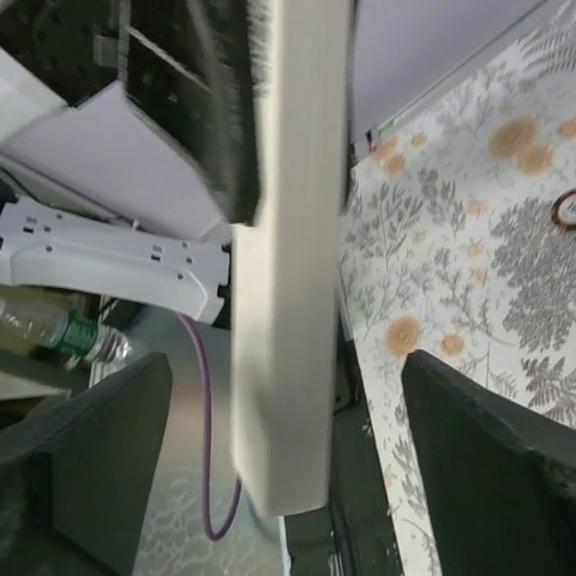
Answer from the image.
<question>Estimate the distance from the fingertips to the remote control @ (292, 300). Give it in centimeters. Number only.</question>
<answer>2.5</answer>
